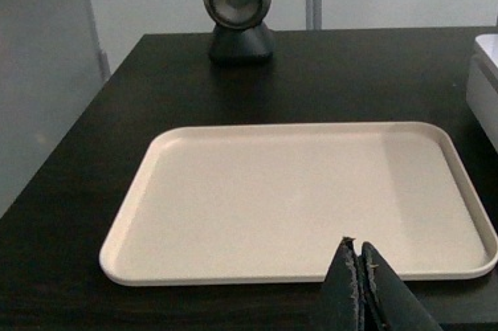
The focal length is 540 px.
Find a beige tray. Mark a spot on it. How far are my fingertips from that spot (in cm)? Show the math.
Where the fingertips would meet: pixel (351, 253), depth ≈ 10.0 cm
Beige tray: pixel (231, 204), depth ≈ 47.8 cm
Ahead = object depth - fingertip depth = 47.8 - 10.0 = 37.8 cm
Right of the fingertips ≈ -7.5 cm
Down from the fingertips ≈ 4.2 cm
Straight-line distance = sqrt(ahead^2 + right^2 + down^2) = sqrt(37.8^2 + (-7.5)^2 + 4.2^2) = 38.8 cm
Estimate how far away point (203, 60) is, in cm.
76.5
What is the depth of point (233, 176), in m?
0.51
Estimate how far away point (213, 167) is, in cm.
52.9
